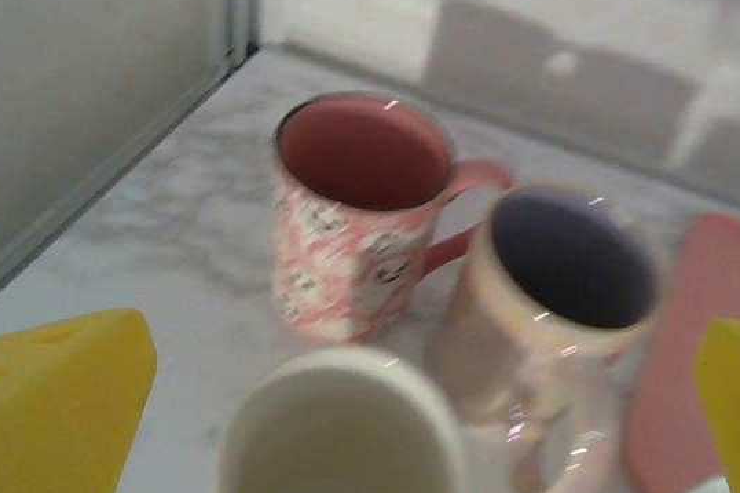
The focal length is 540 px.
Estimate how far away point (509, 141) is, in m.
0.490
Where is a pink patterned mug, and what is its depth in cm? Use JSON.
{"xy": [355, 216], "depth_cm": 23.3}
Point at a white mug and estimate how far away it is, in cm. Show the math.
Location: (341, 442)
Edge pixels: (226, 427), (458, 427)
Apparent size = 458 - 226 = 232 px
True size: about 7.8 cm
Distance = focal length * true size / apparent size = 540 * 7.8 / 232 = 18.2 cm
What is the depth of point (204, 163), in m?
0.394
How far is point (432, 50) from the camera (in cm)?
51.4
